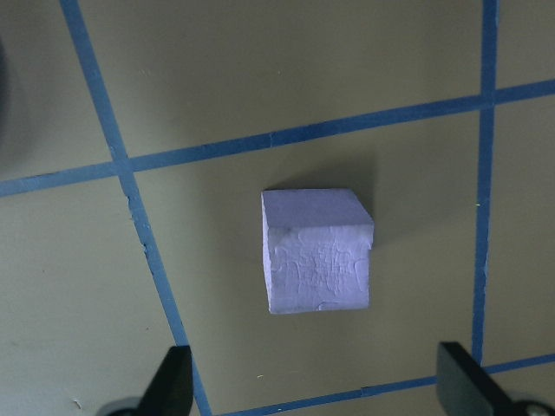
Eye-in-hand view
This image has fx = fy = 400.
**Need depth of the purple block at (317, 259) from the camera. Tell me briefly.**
The purple block at (317, 259) sits 22.6 centimetres from the camera.

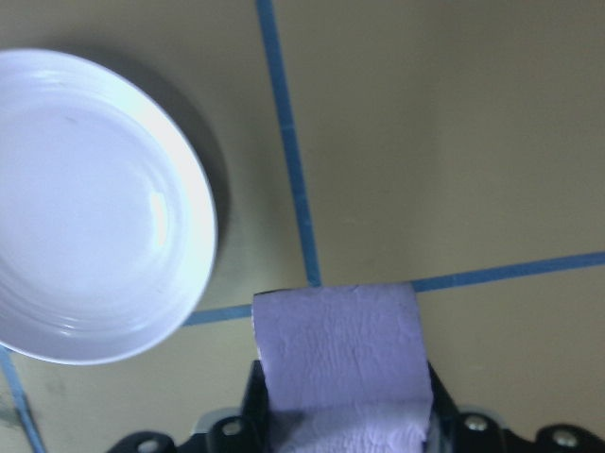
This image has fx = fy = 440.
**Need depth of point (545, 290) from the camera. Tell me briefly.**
Point (545, 290) sits 31.4 centimetres from the camera.

